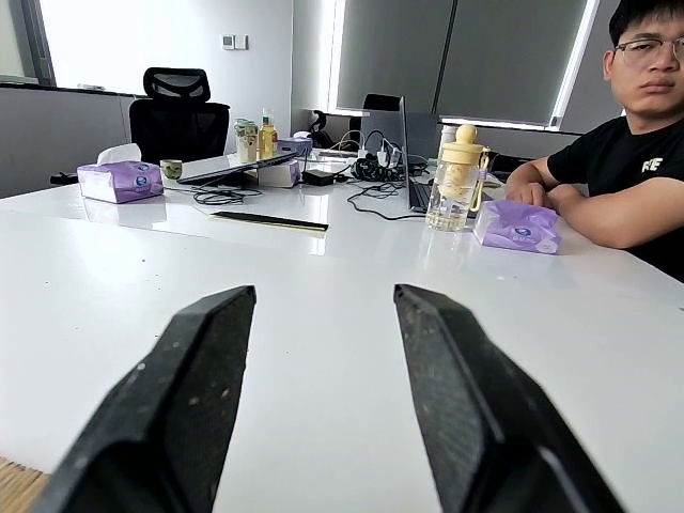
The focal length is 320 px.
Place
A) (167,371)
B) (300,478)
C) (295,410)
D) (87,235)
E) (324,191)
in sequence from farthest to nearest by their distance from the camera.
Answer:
1. (324,191)
2. (87,235)
3. (295,410)
4. (300,478)
5. (167,371)

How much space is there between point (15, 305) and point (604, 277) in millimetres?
710

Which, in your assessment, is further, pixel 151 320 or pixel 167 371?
pixel 151 320

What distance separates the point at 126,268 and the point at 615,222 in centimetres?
77.5

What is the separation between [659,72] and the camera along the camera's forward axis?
56.4cm

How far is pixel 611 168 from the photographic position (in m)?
0.740

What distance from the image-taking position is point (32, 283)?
0.335 m

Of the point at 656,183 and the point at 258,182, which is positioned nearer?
the point at 656,183

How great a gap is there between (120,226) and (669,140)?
1.012 meters

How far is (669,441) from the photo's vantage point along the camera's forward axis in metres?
0.216

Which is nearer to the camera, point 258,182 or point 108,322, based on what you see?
point 108,322

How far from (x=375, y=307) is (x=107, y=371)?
0.240 m

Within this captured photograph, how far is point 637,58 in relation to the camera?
58.8 centimetres

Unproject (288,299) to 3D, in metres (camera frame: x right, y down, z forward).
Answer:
(-0.048, 0.027, 0.347)

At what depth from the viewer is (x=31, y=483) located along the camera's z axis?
15.6 cm

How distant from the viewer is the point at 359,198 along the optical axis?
821 mm

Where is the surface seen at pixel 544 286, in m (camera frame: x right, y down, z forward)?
(0.280, 0.016, 0.429)

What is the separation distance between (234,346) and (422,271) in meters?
0.388

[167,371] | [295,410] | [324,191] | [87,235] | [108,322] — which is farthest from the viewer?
[324,191]

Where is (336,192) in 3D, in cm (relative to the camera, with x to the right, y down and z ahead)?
(0.9, -22.0, 86.9)

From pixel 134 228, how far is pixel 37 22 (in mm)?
1753

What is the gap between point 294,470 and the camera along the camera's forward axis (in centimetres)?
18.1

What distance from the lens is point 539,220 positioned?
0.542m
